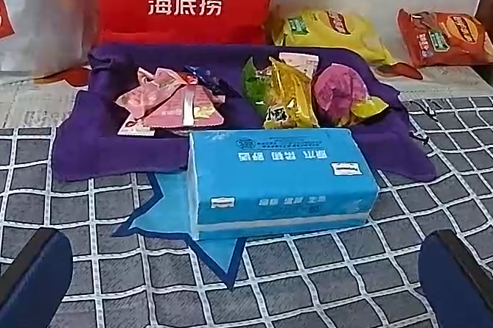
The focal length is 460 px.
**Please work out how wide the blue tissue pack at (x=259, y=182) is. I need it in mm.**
93

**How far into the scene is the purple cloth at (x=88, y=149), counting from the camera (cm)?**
41.0

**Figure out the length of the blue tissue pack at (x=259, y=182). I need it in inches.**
6.3

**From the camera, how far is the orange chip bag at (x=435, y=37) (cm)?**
71.0

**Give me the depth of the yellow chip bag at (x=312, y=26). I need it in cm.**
66.1

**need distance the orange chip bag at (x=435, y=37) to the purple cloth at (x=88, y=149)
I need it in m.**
0.579

